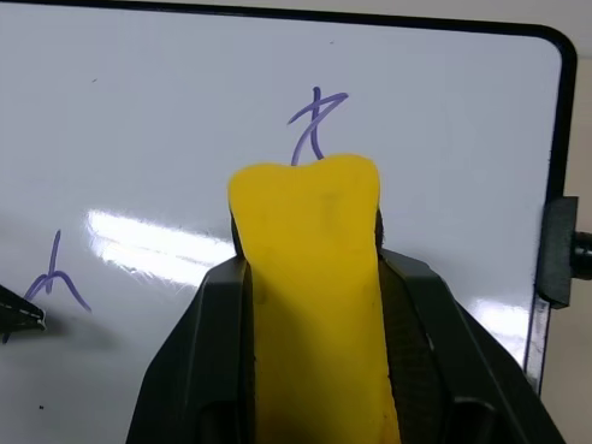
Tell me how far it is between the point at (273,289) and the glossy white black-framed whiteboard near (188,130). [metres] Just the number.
0.100
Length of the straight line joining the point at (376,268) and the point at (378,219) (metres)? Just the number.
0.016
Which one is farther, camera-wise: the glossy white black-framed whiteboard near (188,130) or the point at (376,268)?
glossy white black-framed whiteboard near (188,130)
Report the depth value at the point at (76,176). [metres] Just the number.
0.178
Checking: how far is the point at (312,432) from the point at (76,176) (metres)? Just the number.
0.137
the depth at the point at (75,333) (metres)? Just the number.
0.157
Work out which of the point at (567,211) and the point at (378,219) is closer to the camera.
point at (378,219)
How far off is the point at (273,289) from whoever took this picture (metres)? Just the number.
0.096
